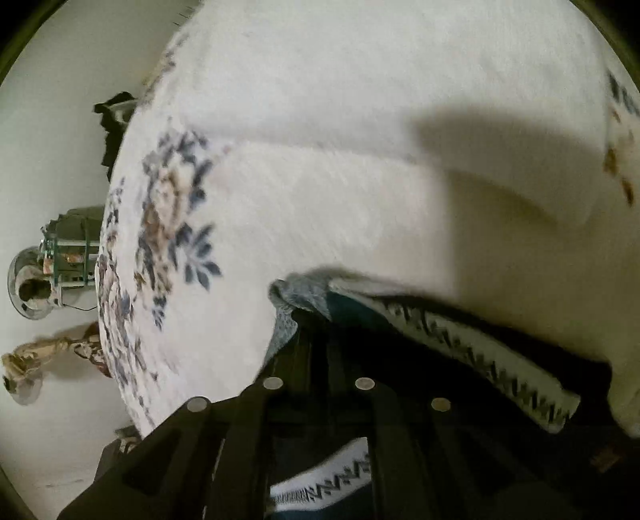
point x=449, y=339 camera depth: 9.2 cm.
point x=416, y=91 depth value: 6.9 cm.
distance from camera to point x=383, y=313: 10.7 cm.
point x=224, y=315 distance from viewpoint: 17.4 cm.
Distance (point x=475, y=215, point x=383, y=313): 6.4 cm.
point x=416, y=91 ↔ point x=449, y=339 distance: 10.0 cm.
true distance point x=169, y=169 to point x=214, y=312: 17.8 cm.
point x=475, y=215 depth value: 9.7 cm.
